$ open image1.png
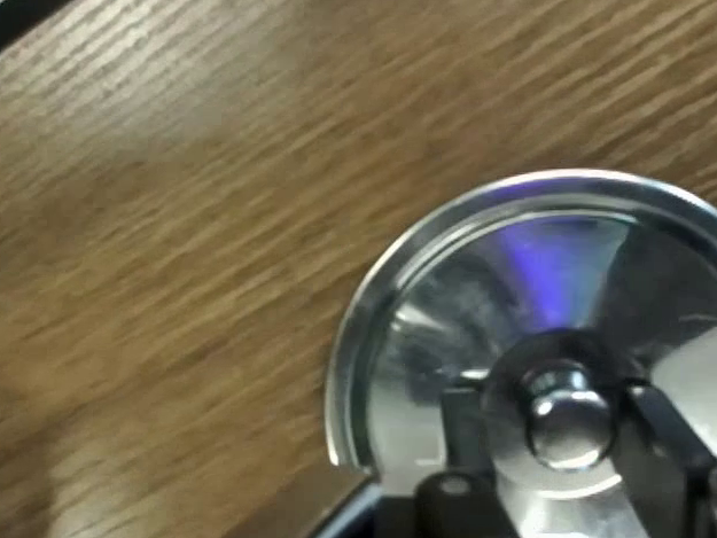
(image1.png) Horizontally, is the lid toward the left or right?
Right.
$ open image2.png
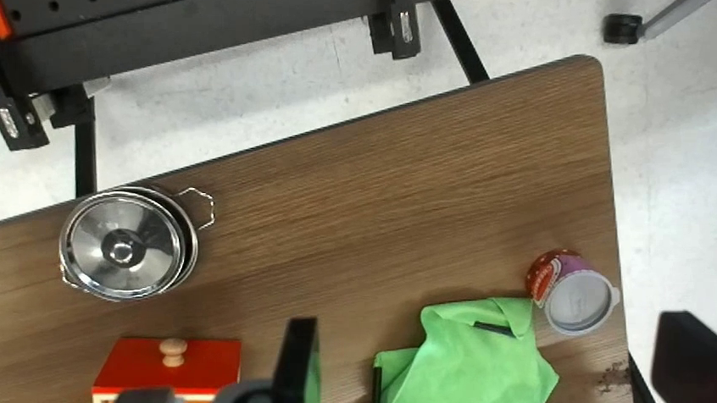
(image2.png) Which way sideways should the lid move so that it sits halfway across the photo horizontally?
Right.
